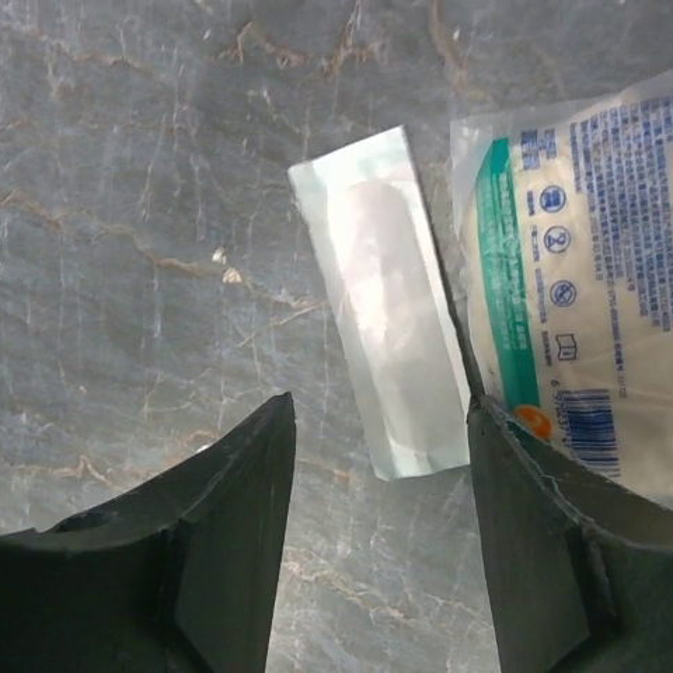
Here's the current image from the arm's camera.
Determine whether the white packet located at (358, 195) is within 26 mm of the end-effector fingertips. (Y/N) N
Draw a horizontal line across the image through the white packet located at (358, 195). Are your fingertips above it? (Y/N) N
